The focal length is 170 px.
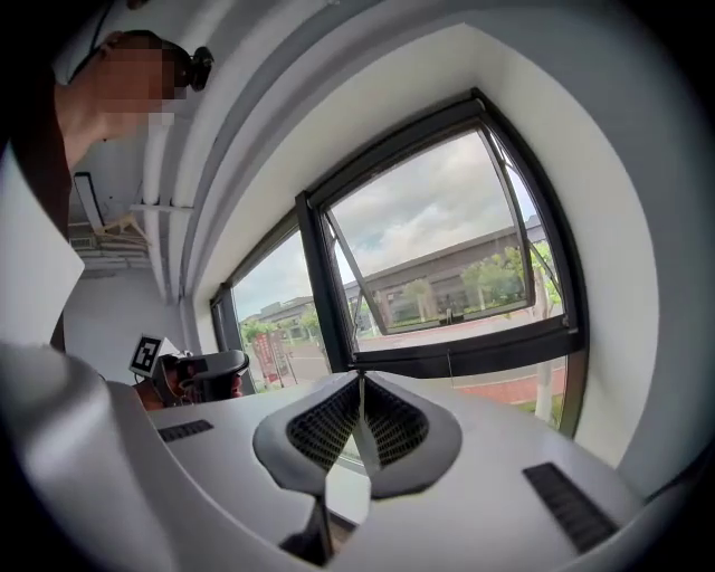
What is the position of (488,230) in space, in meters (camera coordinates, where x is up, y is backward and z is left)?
(0.239, -0.563, -0.526)

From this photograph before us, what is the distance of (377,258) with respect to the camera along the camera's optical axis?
81.9cm

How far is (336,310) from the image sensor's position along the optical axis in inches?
28.31

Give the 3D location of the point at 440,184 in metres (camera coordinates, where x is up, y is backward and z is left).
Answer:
(0.433, -0.589, -0.337)

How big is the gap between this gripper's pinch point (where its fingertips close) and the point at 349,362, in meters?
0.644

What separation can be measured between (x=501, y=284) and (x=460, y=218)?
32.9 cm

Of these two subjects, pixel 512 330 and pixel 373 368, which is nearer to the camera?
pixel 512 330

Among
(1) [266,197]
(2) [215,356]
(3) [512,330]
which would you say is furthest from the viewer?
(1) [266,197]

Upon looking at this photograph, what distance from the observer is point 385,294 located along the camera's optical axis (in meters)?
0.844

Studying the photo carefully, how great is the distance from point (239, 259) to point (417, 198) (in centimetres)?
147.1

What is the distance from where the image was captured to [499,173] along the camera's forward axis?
45.2cm

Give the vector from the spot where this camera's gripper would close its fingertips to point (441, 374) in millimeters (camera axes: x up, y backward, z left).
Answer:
(-232, -386, -283)

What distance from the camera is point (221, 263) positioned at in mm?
1220

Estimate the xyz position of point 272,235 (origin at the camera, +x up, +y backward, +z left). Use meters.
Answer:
(0.367, -1.031, 0.588)

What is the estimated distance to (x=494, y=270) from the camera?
0.598m

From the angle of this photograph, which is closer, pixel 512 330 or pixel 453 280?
pixel 512 330

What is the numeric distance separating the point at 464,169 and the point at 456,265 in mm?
405

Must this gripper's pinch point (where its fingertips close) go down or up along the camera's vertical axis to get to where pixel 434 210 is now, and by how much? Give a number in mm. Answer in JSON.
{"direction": "up", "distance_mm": 388}

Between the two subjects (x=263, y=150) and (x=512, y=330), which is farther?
(x=263, y=150)

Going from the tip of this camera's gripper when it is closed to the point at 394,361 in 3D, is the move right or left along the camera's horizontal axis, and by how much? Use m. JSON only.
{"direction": "right", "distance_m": 0.138}

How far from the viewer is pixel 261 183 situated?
2.030 feet

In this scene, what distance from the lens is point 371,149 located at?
1.871ft

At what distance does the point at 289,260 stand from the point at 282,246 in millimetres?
132

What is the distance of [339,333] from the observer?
710 millimetres

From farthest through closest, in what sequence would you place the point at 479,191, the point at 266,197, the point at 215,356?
the point at 266,197, the point at 479,191, the point at 215,356

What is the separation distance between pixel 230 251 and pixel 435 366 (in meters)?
1.494

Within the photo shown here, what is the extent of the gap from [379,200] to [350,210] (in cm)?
16.1
